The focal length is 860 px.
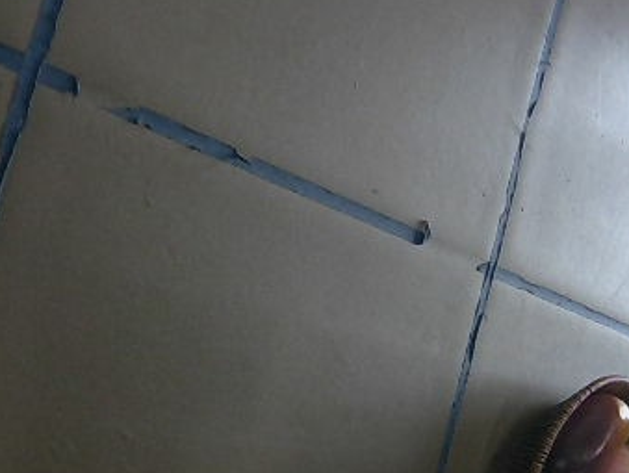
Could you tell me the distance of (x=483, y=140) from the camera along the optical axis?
0.650m

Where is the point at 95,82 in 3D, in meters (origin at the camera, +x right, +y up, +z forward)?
(-0.107, 0.075, 0.430)

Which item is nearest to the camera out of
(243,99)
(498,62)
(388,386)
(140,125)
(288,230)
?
(140,125)

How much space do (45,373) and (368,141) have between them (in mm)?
253

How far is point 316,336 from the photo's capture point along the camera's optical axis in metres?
0.550

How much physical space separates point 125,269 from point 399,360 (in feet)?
0.770

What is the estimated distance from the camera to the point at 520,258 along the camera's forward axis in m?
0.702

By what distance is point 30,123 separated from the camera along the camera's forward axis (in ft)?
1.344

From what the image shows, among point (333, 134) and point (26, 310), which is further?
point (333, 134)

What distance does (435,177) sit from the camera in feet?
2.022

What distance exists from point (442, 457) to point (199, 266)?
281 mm

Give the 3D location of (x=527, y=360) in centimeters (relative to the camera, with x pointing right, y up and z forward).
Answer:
(18.1, -10.6, 72.3)

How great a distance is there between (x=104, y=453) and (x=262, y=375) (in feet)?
0.356

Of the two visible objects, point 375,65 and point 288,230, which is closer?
point 288,230

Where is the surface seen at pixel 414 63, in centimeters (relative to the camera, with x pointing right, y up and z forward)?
(6.8, 11.7, 58.9)

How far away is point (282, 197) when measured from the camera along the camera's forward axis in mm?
520

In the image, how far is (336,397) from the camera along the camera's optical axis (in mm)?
567

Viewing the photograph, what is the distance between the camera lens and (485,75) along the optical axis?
2.113ft

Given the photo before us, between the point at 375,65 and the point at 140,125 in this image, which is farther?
the point at 375,65

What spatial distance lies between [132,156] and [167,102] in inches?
1.38

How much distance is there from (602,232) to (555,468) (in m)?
0.227

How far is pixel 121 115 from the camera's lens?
0.441 meters

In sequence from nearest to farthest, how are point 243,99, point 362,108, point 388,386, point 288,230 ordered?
point 243,99, point 288,230, point 362,108, point 388,386
